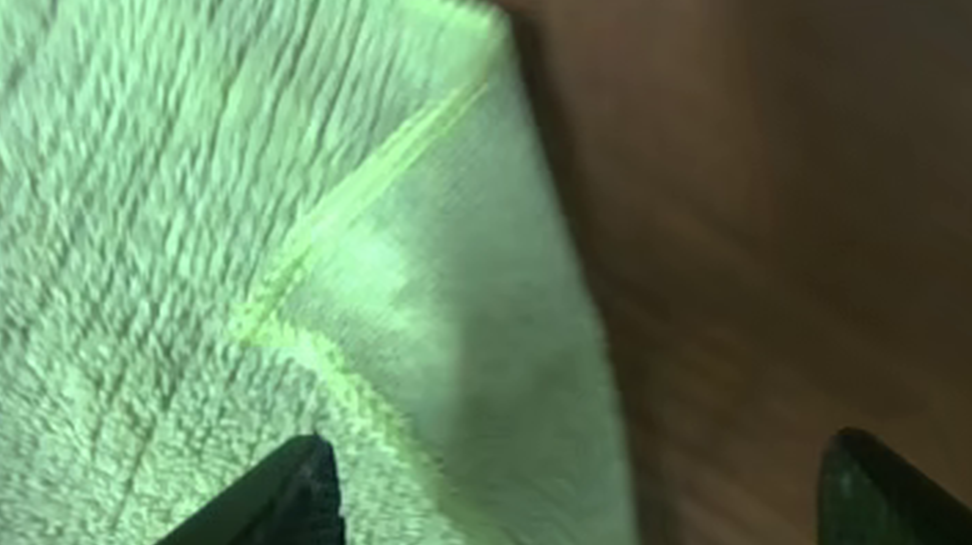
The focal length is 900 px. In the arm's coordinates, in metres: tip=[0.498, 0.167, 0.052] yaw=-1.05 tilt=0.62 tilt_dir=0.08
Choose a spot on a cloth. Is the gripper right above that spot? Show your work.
Cloth: pixel (125, 207)
Spot straight below the gripper: (462, 424)
Gap right in the picture ≈ -0.056 m
Gap up in the picture ≈ 0.035 m
Picture right, in the arm's axes = (cos(yaw), sin(yaw)) = (cos(-1.05), sin(-1.05)) = (0.498, -0.867)
Picture up, in the arm's axes = (-sin(yaw), cos(yaw)) = (0.867, 0.498)
Move = gap right · picture right + gap up · picture up = -0.056 · (0.498, -0.867) + 0.035 · (0.867, 0.498) = (0.002, 0.066) m
New position = tip + move = (0.498, 0.167) + (0.002, 0.066) = (0.500, 0.233) m
Length of the move = √(0.002² + 0.066²) = 0.066 m
Lined up (within 0.02 m)? 0.066 ≥ 0.02, so no
